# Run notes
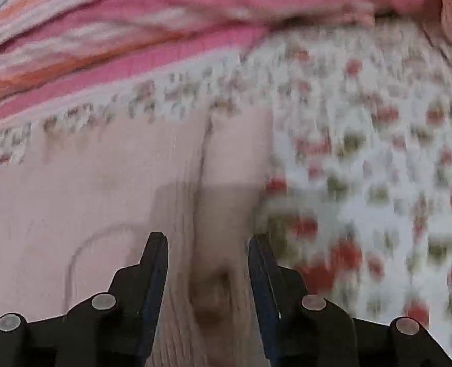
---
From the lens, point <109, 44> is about 18 in away.
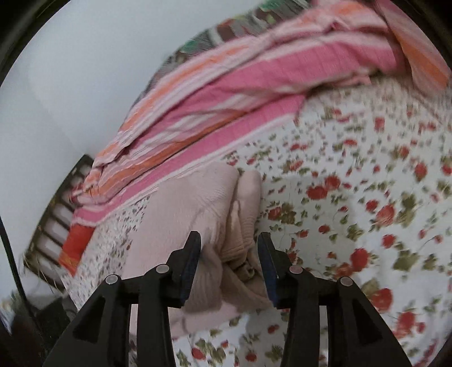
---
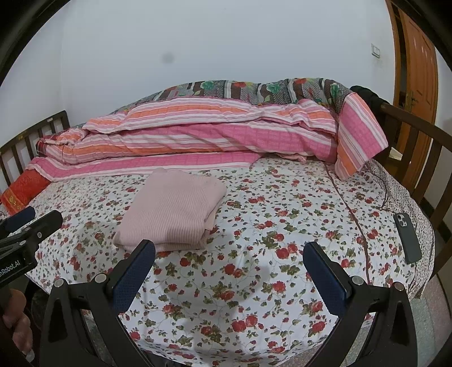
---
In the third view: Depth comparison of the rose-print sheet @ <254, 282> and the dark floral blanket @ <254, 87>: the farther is the dark floral blanket.
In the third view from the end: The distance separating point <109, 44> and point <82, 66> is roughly 3 in.
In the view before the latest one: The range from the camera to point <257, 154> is 12 in.
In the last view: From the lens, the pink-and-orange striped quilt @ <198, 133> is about 22 in away.
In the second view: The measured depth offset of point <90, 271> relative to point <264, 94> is 4 in.
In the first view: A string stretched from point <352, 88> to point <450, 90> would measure 4 in.
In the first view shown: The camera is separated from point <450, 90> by 10 in.
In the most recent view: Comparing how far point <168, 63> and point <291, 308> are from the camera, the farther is point <168, 63>.
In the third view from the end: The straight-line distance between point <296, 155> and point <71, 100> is 16 in.
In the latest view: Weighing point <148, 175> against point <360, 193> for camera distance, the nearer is point <360, 193>.
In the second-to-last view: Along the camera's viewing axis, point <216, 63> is 12 in out.
